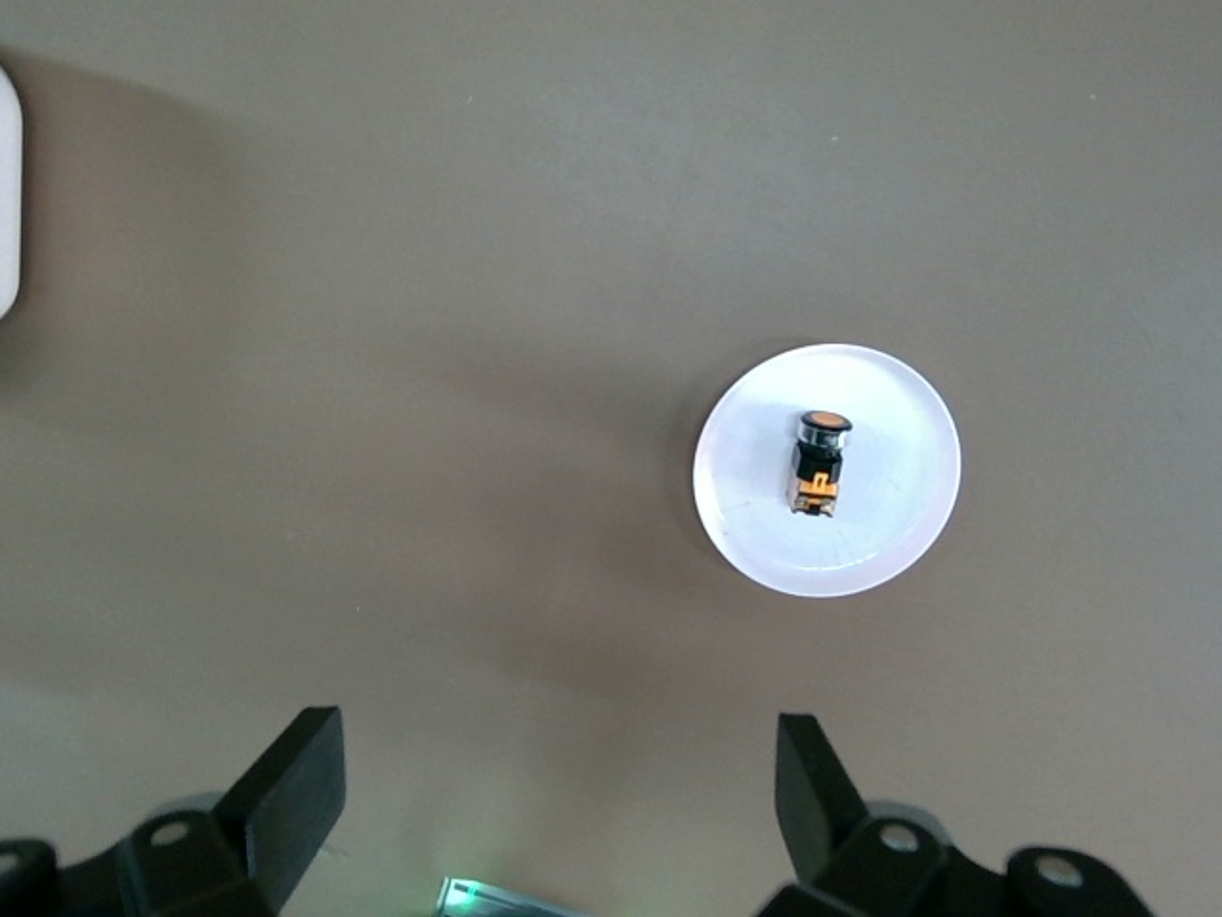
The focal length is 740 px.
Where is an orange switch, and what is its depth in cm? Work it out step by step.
Location: (823, 461)
Opposite edges: (807, 512), (828, 411)
Span in pixels = √((828 − 807)² + (512 − 411)²) = 103 px
True span ≈ 7.0 cm
Distance = focal length × true span ÷ span in pixels = 740 × 7.0 ÷ 103 = 50.3 cm
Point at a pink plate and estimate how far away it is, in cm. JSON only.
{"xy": [900, 535], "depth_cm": 54.0}
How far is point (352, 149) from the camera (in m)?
0.500
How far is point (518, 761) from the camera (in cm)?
61.7
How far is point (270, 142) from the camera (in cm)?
50.3
